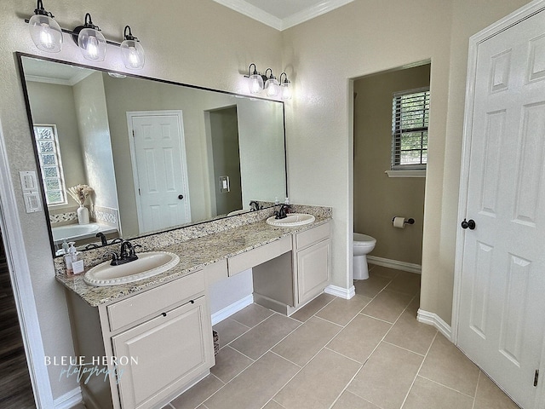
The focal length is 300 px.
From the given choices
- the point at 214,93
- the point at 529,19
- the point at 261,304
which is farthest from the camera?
the point at 261,304

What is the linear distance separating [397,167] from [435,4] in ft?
5.58

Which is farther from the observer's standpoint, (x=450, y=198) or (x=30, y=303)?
(x=450, y=198)

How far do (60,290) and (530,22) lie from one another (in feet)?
9.33

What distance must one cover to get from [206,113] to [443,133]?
1.80m

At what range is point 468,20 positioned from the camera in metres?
1.87

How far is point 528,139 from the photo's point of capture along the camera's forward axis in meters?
1.51

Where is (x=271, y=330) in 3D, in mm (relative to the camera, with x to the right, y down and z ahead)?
(-11, 1039, 2449)

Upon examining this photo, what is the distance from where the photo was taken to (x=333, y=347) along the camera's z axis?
2.19 m

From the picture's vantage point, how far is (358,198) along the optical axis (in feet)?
12.6

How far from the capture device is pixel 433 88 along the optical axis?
2170 millimetres

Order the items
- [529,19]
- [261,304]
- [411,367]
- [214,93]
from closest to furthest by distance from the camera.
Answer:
[529,19] < [411,367] < [214,93] < [261,304]

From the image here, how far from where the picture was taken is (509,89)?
63.0 inches

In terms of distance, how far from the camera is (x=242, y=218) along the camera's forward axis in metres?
2.70

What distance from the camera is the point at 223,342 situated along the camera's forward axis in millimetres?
2307

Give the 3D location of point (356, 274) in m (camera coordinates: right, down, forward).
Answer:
(0.94, 0.79, 3.34)

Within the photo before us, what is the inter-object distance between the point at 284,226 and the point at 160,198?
3.34 ft

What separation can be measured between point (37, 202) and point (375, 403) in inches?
85.0

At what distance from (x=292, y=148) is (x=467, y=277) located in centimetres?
186

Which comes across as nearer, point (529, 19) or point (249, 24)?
point (529, 19)

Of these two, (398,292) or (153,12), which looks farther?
(398,292)

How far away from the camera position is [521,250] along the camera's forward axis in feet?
5.18

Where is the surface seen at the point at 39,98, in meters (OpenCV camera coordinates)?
(-1.23, -0.56, 1.57)
